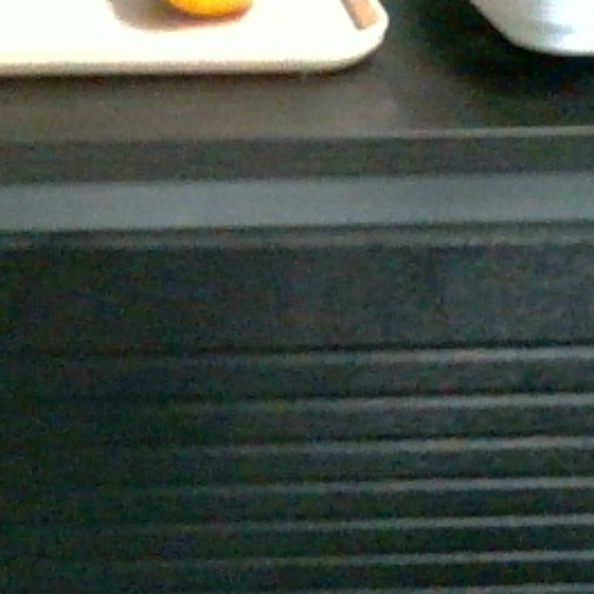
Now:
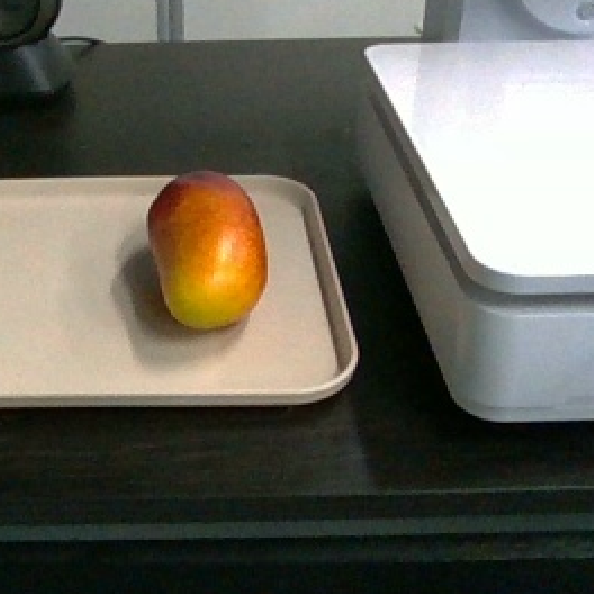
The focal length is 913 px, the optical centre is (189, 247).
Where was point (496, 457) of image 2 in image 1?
[564, 107]
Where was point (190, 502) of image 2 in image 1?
[183, 151]
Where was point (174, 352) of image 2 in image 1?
[165, 41]
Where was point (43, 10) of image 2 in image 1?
out of view
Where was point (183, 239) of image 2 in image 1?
out of view
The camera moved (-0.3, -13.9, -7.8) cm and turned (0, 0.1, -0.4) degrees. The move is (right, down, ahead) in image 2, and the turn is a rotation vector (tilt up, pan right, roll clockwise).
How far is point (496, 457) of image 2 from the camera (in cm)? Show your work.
Same point in image 1: (564, 107)
Lens distortion: small
Corrected for the turn = (564, 107) rotated by (0, -0.1, 0.4) degrees = (563, 110)
Parallax in y = 110 − 457 = -347 px
Pixels from centre = 110 − 247 = -137 px
Depth = (focal length × move down − pixels from centre × move ahead) ÷ parallax = (913 × (-13.9) − (-137) × (-7.8)) ÷ (-347) = (-12690.7 − 1068.6) ÷ (-347) = -13759.3 ÷ (-347) = 39.7 cm
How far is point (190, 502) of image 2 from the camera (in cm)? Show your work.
Same point in image 1: (183, 151)
Lens distortion: small
Corrected for the turn = (183, 151) rotated by (0, -0.1, 0.4) degrees = (182, 151)
Parallax in y = 151 − 502 = -351 px
Pixels from centre = 151 − 247 = -96 px
Depth = (focal length × move down − pixels from centre × move ahead) ÷ parallax = (913 × (-13.9) − (-96) × (-7.8)) ÷ (-351) = (-12690.7 − 748.8) ÷ (-351) = -13439.5 ÷ (-351) = 38.3 cm
